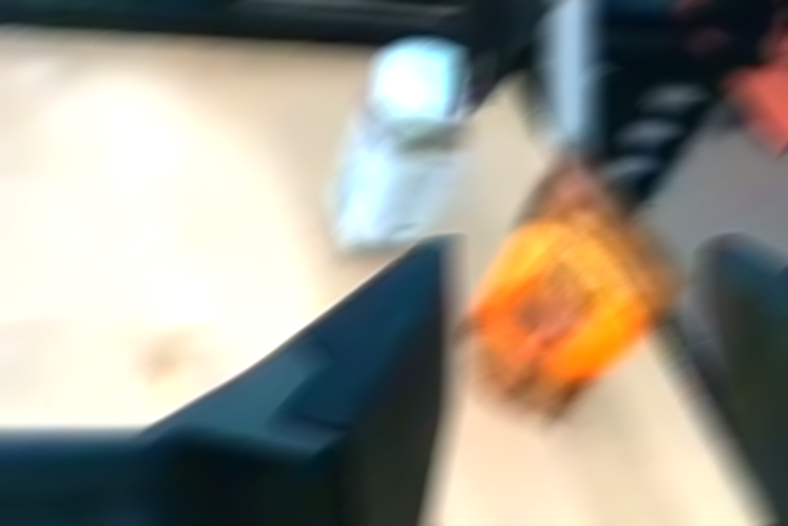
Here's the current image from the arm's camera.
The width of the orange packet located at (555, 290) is 2.8 in.
